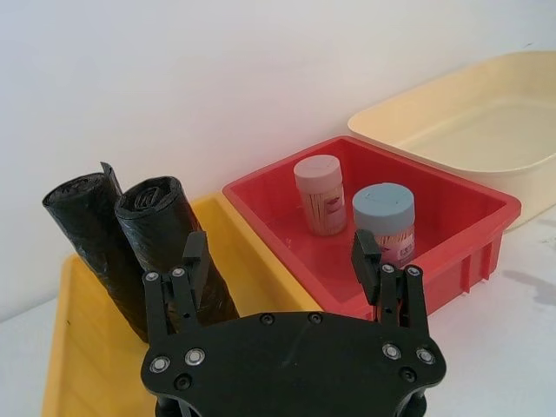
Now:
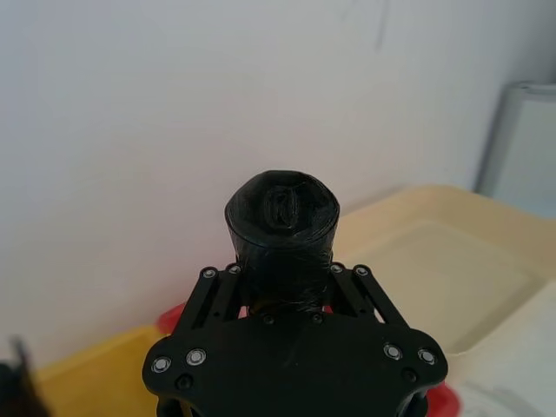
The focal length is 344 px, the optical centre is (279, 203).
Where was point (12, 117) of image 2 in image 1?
[39, 13]
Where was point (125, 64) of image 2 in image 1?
out of view
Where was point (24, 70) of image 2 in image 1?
out of view
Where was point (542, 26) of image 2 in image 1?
out of view
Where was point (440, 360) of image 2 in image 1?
on the gripper
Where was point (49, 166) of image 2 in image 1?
[79, 60]
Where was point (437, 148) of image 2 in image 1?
[465, 26]
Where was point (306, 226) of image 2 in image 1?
moved
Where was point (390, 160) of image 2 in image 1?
[410, 43]
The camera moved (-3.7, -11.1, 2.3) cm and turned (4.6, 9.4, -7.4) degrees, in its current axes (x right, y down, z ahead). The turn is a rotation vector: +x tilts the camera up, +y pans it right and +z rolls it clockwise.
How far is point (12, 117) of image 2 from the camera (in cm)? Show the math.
Same point in image 1: (39, 13)
Lens distortion: small
Corrected for the turn = (39, 13) rotated by (-4.6, -9.4, 7.4) degrees = (-13, -10)
Shift in y = -10 - 117 = -127 px
Pixels from centre = -10 - 203 = -213 px
Depth = (focal length · move down - pixels from centre · move ahead) / shift = (344 · (-11.1) - (-213) · 2.3) / (-127) = (-3818.4 - (-489.9)) / (-127) = -3328.5 / (-127) = 26.2 cm
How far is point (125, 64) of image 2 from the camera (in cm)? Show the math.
Same point in image 1: out of view, so can't triangulate
Estimated depth ≈ 27.9 cm
